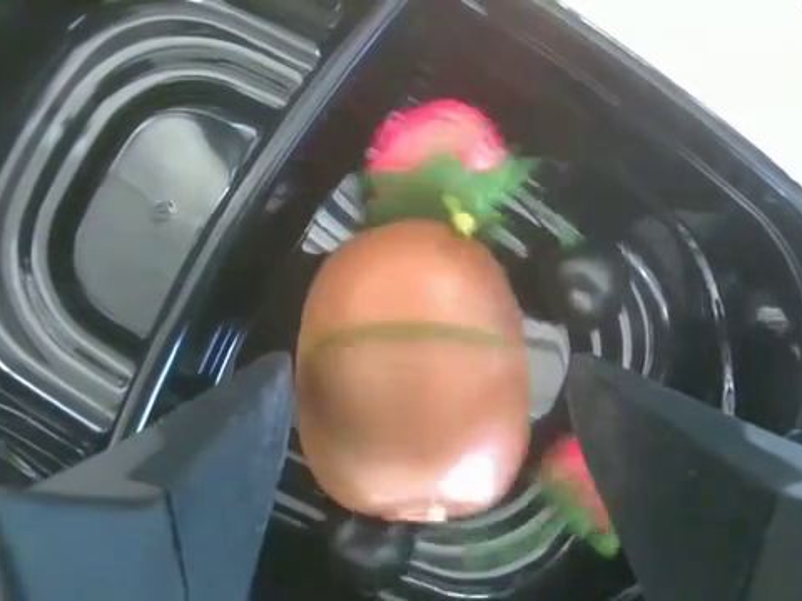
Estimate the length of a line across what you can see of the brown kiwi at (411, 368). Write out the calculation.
Actual span ~ 6.6 cm
Endpoints: (411, 219), (411, 520)
Span in the image = 520 - 219 = 301 px
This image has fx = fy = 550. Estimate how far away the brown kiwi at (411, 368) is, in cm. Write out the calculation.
Depth = focal length * actual span / span in the image = 550 * 6.6 / 301 = 12.1 cm
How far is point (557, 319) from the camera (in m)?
0.154
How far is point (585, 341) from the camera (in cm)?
15.4
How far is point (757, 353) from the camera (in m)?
0.131
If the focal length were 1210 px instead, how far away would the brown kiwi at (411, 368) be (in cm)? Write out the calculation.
Depth = focal length * actual span / span in the image = 1210 * 6.6 / 301 = 26.5 cm
